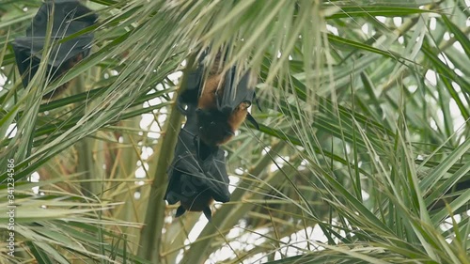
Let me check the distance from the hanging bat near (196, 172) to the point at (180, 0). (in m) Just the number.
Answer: 0.7
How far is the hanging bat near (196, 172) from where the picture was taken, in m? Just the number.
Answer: 3.3
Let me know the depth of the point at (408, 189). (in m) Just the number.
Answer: 3.0
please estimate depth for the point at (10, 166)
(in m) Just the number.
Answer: 3.0
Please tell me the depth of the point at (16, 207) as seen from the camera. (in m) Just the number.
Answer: 2.7
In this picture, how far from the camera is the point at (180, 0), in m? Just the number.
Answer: 2.7
